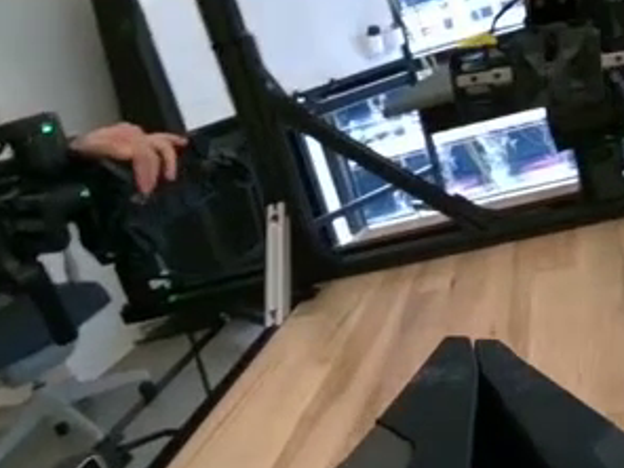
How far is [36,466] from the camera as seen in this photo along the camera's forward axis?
2.460m

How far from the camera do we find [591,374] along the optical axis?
43.4cm

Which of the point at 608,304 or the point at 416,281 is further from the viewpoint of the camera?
the point at 416,281

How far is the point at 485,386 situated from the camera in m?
0.085

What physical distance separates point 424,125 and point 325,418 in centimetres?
28.6

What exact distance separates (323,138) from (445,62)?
207mm

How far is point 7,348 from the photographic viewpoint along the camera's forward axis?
94.02 inches

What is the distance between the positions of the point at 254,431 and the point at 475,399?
0.470 meters

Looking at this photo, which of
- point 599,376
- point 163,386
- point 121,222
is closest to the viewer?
point 599,376

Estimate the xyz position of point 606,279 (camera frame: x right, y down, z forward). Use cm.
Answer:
(25.1, 3.9, 55.6)

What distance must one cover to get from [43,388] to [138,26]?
56.92 inches

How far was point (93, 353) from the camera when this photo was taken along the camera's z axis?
124.67 inches

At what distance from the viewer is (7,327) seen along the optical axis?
2441 mm

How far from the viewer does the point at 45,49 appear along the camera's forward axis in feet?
10.520

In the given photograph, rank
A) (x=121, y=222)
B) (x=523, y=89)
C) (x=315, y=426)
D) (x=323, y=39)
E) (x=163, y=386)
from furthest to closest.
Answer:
(x=323, y=39) → (x=163, y=386) → (x=121, y=222) → (x=523, y=89) → (x=315, y=426)

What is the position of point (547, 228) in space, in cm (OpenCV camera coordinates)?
(25.1, -0.6, 70.5)

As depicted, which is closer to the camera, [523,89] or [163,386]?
[523,89]

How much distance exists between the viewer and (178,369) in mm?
2914

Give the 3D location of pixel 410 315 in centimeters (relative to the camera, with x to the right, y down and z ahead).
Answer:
(9.3, 7.6, 63.1)

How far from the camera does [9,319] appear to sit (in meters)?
2.472

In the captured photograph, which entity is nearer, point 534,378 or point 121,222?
point 534,378

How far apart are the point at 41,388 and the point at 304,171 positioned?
7.239 ft

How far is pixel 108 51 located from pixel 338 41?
3.513 feet
